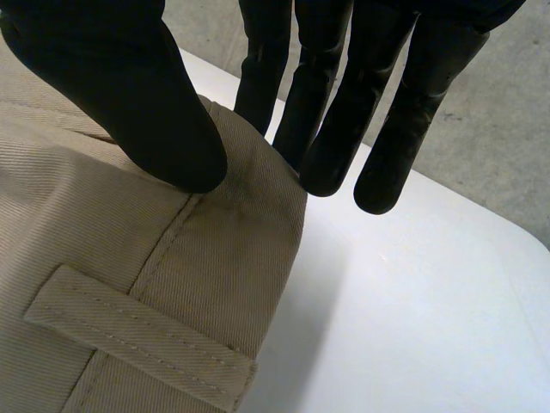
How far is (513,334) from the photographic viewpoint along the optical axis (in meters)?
0.284

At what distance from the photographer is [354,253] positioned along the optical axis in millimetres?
287

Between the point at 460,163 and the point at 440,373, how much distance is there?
468 mm

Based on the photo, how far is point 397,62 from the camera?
22.03 inches

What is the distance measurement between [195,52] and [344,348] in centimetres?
64.5

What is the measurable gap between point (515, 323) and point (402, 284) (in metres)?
0.119

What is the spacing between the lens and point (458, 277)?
0.326 metres

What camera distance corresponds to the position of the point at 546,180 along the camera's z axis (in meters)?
0.549

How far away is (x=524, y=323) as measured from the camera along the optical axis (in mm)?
306

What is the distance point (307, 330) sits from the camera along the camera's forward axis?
0.651 ft

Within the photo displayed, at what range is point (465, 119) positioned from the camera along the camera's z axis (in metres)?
0.558

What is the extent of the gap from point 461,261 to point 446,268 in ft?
0.126

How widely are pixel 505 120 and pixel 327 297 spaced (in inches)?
19.63

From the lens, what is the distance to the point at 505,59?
510mm

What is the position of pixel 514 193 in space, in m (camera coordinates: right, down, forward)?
(0.414, -0.018, 0.573)

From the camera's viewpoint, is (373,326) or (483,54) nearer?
(373,326)

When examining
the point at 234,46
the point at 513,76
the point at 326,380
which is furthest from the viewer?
the point at 234,46

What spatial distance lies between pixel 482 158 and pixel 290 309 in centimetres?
52.1

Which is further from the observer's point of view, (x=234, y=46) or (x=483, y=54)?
(x=234, y=46)

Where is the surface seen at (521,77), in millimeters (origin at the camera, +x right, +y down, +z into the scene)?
(380, -193, 511)

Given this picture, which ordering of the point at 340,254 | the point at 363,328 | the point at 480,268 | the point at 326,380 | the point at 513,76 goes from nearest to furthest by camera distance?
the point at 326,380
the point at 363,328
the point at 340,254
the point at 480,268
the point at 513,76

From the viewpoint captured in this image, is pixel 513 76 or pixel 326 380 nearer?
pixel 326 380

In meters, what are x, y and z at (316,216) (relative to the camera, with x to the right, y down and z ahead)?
(0.041, 0.012, 0.314)
